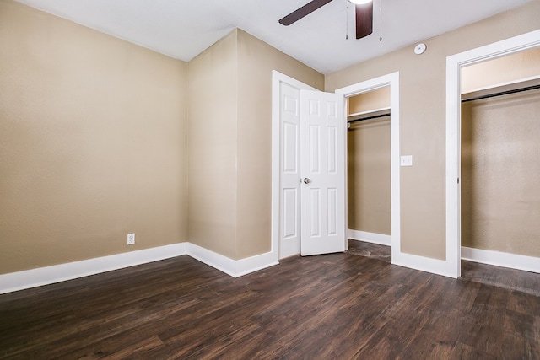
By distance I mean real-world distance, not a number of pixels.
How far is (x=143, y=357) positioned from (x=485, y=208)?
3.93 metres

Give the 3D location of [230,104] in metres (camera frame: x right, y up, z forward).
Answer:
(-0.44, 0.86, 2.81)

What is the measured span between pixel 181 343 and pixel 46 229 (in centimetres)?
195

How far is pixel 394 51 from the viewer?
315cm

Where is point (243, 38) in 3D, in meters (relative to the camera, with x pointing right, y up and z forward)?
(-0.30, 1.58, 2.78)

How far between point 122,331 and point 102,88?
249cm

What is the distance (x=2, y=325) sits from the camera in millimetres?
1753

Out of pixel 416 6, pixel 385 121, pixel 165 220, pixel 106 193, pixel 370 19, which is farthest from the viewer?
pixel 385 121

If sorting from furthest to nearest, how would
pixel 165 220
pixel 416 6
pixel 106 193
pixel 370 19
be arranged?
pixel 165 220 → pixel 106 193 → pixel 416 6 → pixel 370 19

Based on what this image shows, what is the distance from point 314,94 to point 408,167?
1546 millimetres

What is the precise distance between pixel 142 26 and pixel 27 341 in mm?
2909

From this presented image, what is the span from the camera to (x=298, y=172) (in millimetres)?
3379

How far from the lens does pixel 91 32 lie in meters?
2.73

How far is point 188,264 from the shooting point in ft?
10.0

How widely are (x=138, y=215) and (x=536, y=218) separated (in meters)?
4.67

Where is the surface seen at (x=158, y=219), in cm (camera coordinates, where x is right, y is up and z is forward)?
(-145, -52, 324)

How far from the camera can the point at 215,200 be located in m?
3.03

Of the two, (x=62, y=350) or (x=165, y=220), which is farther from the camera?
(x=165, y=220)

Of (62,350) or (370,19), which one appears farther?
(370,19)

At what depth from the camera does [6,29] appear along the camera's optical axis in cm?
228

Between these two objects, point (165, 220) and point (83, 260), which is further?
point (165, 220)

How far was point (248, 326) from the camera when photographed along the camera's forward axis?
1.74 meters

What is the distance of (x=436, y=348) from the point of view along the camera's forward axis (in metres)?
1.52
